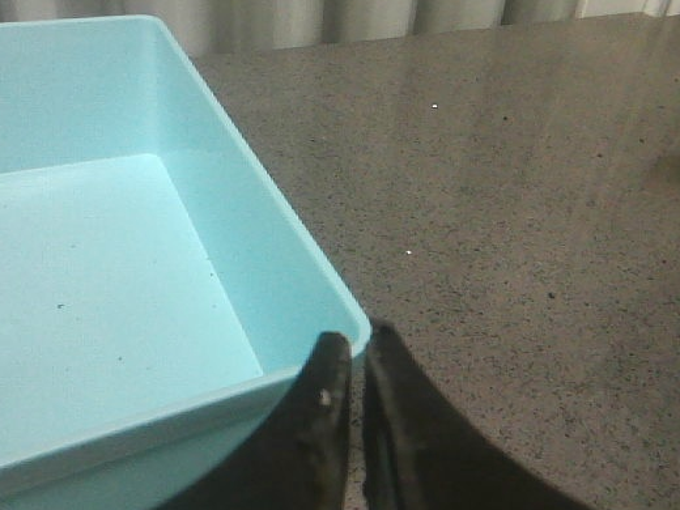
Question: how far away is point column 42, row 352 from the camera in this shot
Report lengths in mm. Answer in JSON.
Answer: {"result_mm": 323}

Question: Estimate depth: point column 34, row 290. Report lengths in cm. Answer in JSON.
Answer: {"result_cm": 35.3}

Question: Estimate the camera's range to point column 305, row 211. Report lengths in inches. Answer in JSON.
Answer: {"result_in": 17.5}

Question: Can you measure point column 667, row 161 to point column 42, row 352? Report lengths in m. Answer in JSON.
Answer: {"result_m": 0.512}

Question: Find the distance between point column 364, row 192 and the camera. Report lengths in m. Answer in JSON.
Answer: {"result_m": 0.472}

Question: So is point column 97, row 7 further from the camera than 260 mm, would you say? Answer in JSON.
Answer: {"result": true}

